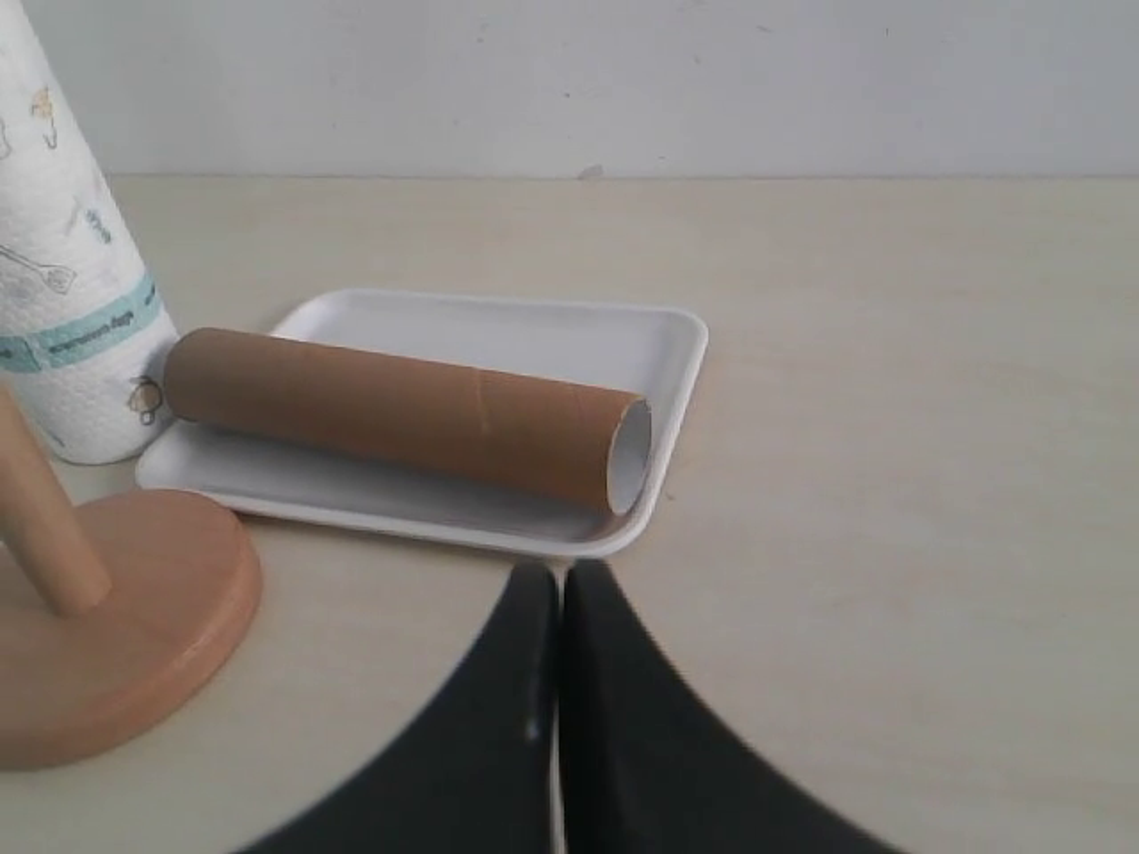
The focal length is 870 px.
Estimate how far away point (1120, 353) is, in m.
0.442
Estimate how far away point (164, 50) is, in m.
0.765
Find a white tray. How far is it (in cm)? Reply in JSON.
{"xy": [634, 347], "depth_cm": 49.5}
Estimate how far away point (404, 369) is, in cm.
40.4
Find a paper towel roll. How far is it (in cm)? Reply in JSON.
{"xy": [89, 333], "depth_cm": 43.9}
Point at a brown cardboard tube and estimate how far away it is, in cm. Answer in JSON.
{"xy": [543, 436], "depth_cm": 35.9}
